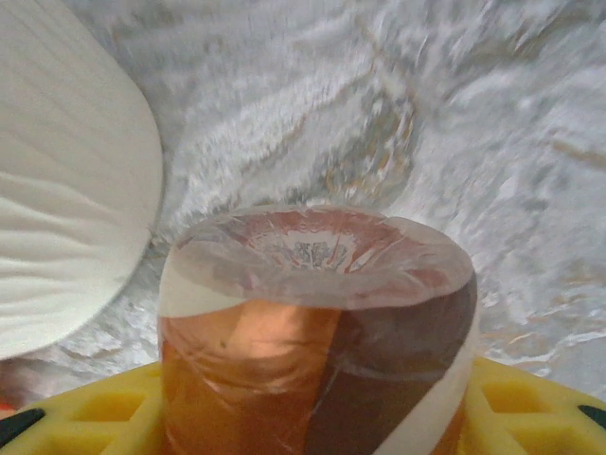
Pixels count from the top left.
between the point at [555, 278] and the point at [202, 181] which is further from camera
=> the point at [202, 181]
between the point at [537, 89] and the point at [18, 272] which is further from camera
=> the point at [537, 89]
between the point at [115, 284] and the point at [29, 314] which is further from camera
=> the point at [115, 284]
